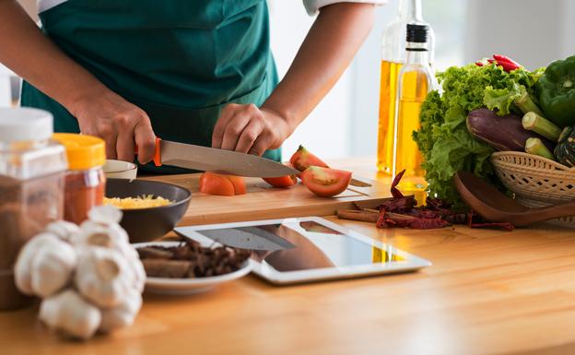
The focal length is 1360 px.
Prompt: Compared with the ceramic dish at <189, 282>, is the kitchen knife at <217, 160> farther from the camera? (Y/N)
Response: Y

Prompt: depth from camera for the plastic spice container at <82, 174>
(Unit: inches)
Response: 49.4 in from the camera.

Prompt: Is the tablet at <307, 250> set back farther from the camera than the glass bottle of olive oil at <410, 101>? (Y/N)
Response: N

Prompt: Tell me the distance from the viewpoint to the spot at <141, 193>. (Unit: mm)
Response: Depth: 1490 mm.

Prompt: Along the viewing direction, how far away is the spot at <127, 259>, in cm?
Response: It's about 114.5 cm away.

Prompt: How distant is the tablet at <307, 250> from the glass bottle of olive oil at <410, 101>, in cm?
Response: Best guess: 41.5 cm.

